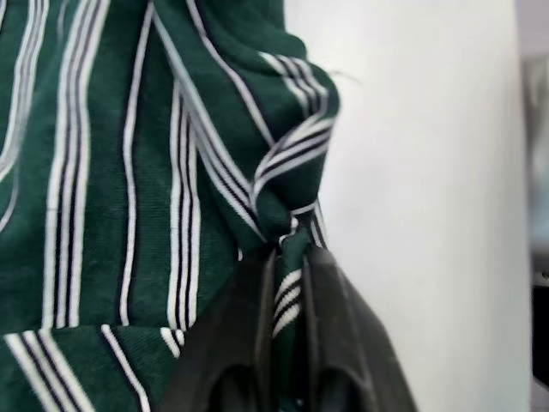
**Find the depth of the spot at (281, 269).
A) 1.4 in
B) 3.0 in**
B)

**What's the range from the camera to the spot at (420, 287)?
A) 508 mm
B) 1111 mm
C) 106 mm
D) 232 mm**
C)

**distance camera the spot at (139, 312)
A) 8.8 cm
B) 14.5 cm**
A)

